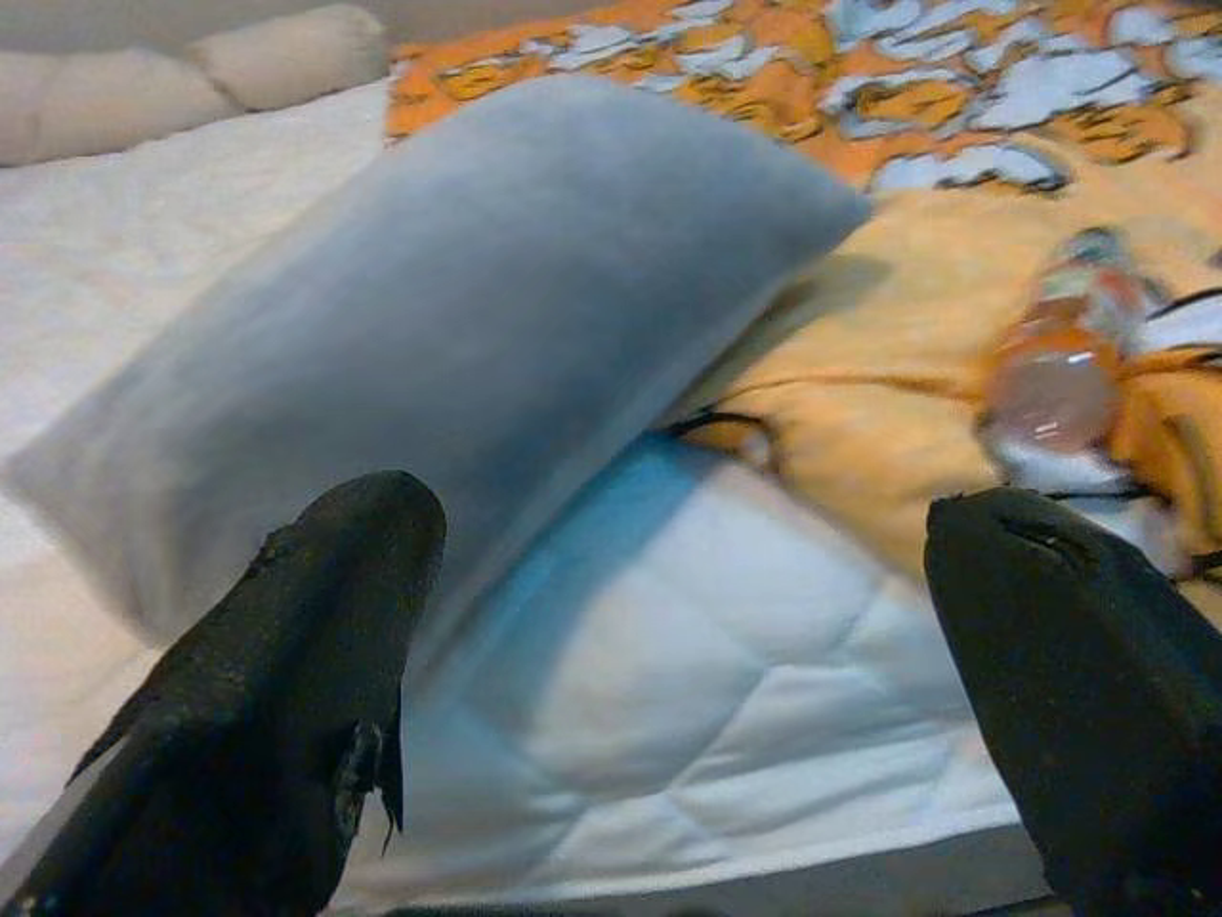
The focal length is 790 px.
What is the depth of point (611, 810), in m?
0.37
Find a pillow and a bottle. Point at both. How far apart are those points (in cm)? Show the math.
Pillow: at (478, 319), depth ≈ 31.7 cm
Bottle: at (1054, 371), depth ≈ 34.2 cm
Difference in the image plane ≈ 24.8 cm
Depth difference = 34.2 − 31.7 = 2.5 cm
Straight-line distance = √(difference in the image plane² + depth difference²) = √(24.8² + 2.5²) = 24.9 cm
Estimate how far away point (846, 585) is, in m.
0.37
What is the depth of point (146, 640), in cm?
30.8
